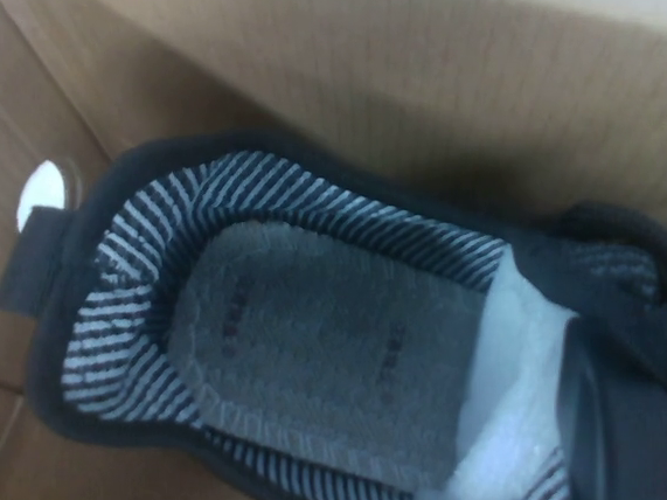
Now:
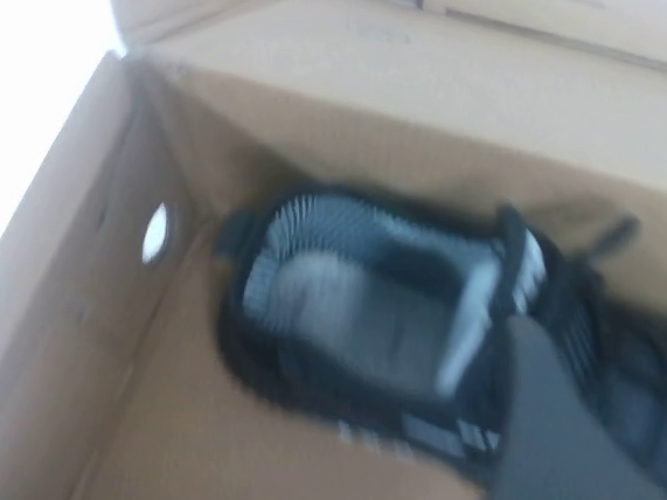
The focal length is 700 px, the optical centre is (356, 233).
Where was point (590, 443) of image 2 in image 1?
on the gripper
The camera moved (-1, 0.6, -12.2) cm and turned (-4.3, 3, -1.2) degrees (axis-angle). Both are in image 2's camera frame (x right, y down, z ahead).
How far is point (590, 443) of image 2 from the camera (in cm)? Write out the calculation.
In image 1: it moves with the camera, so can't triangulate
Estimated depth ~ 7.8 cm
